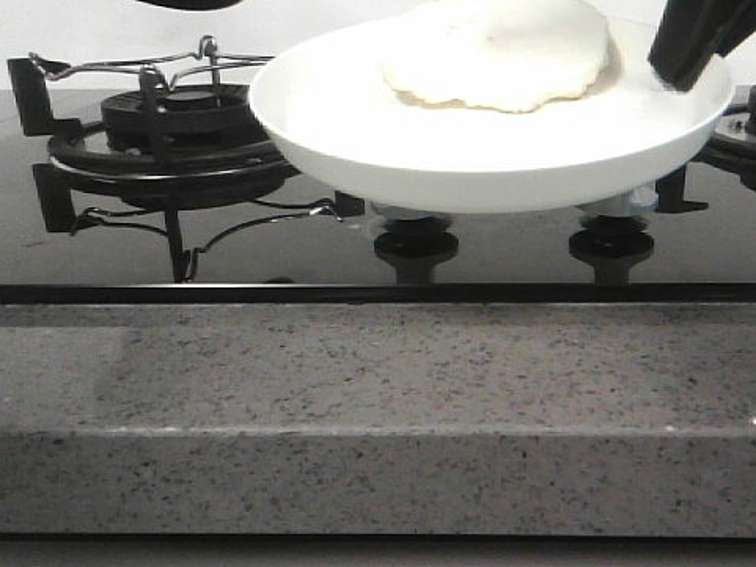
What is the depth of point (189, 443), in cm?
23.4
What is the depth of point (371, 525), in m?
0.245
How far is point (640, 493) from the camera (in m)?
0.239
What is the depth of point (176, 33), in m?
0.775
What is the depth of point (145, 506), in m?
0.243
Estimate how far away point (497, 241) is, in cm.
84.7
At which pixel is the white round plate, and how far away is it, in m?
(319, 93), 0.339 m
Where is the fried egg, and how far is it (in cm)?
(478, 51), 32.8 cm
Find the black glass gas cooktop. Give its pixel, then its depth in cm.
(739, 252), 48.6 cm
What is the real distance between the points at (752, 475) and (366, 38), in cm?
25.7
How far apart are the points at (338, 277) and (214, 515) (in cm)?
63.1
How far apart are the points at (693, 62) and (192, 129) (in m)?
0.314
